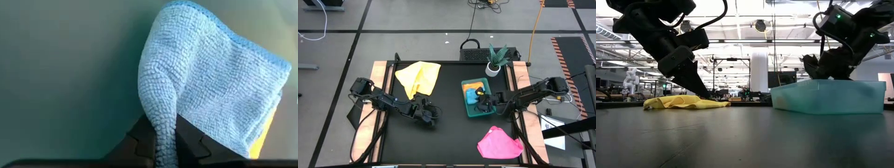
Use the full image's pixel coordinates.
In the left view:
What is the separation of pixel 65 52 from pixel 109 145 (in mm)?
62

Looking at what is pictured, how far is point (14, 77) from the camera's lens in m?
0.086

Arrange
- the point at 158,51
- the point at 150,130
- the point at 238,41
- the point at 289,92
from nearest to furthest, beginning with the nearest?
the point at 150,130
the point at 158,51
the point at 238,41
the point at 289,92

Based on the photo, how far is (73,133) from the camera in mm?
108

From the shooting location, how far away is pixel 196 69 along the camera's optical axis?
0.114 m

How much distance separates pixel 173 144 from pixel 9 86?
7.5cm

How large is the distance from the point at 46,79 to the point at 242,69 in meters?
0.109

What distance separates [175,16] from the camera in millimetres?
104

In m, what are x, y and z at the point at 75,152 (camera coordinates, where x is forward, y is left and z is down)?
(0.110, 0.041, 0.038)

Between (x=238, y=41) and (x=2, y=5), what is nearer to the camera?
(x=2, y=5)

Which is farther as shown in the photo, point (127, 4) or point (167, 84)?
point (127, 4)

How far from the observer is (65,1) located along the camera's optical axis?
0.096m

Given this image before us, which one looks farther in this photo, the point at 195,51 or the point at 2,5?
the point at 195,51

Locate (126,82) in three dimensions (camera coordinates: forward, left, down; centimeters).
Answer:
(12.5, 1.4, -0.1)

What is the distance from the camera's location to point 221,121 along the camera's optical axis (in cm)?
12.3

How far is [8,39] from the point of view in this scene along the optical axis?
8.3 cm

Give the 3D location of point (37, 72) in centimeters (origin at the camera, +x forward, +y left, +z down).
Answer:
(9.2, 5.3, -0.6)

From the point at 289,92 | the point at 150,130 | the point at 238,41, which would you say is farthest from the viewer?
the point at 289,92

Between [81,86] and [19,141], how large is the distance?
0.128 feet

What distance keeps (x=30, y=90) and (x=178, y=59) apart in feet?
0.237

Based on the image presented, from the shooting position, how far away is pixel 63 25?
9.7 centimetres

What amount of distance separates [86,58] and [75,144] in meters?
0.048

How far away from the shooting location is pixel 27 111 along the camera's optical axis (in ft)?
0.301
